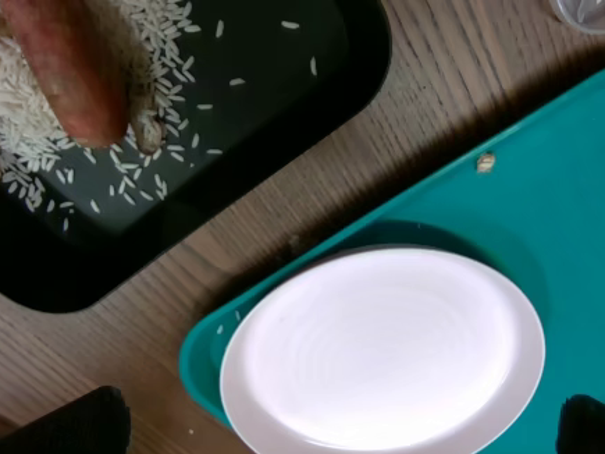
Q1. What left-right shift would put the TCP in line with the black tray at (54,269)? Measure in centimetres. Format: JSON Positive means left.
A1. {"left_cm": 13}

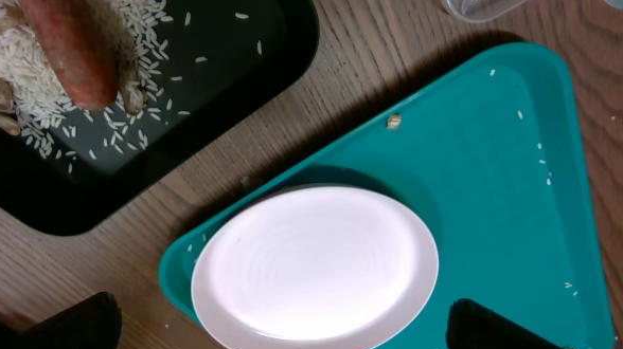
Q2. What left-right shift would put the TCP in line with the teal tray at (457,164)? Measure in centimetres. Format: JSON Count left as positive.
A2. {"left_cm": -12}

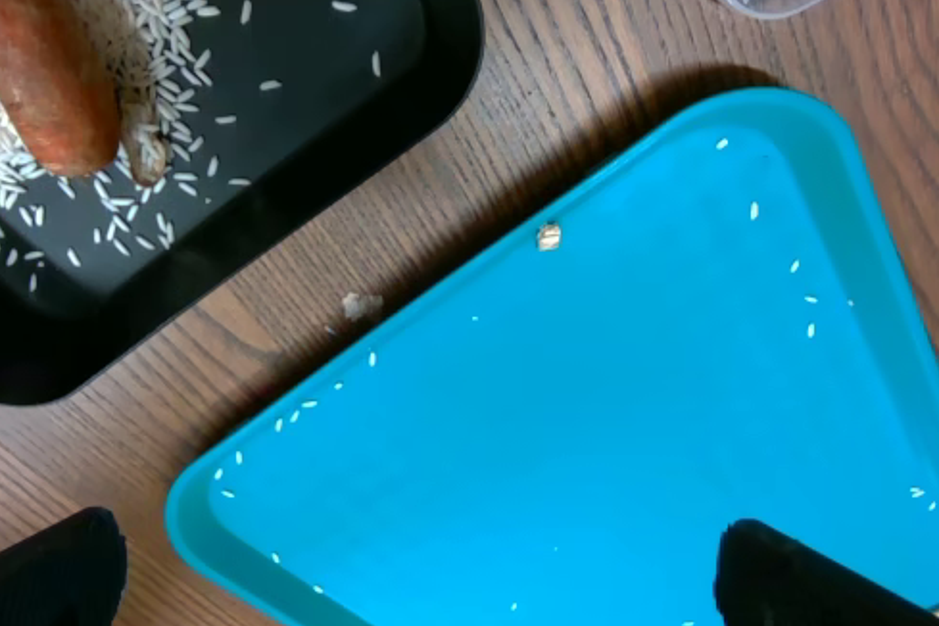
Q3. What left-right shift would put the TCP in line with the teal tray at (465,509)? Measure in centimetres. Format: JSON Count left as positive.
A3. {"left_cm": -2}

